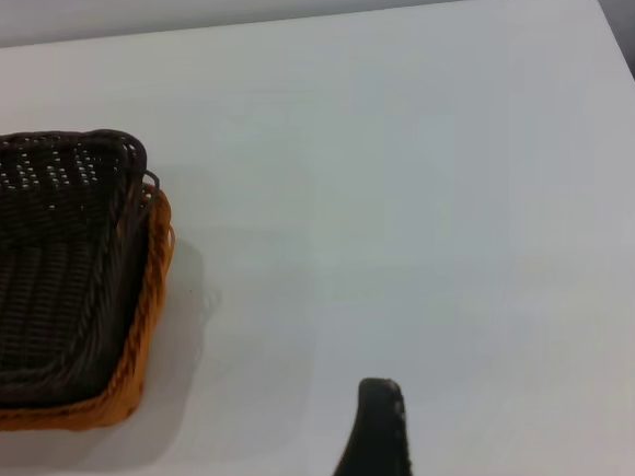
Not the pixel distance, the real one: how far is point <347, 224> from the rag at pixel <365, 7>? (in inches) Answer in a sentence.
There isn't a rag in this view.
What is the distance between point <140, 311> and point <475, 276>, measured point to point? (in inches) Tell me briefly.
Roughly 10.3 inches in a straight line.
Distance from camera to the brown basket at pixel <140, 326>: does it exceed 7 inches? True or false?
true
